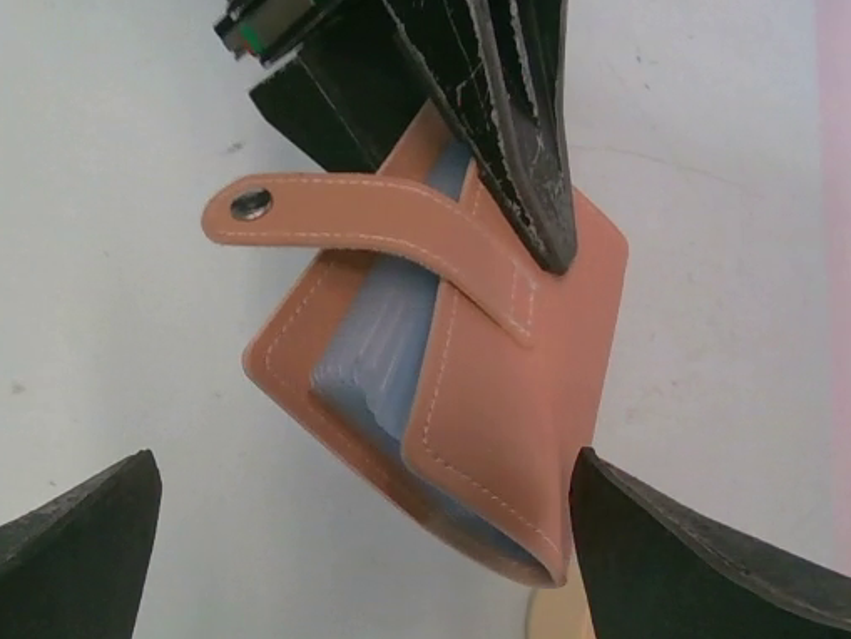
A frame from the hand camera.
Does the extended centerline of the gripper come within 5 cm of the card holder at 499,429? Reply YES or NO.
YES
